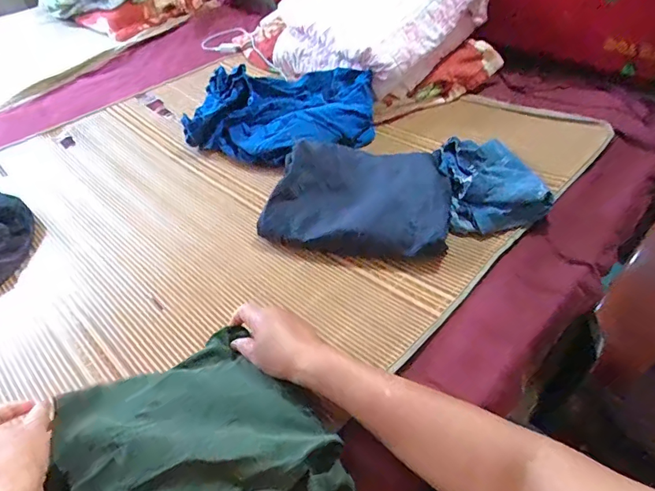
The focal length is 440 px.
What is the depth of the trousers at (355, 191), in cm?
74.5
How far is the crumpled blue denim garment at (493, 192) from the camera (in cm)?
73.3
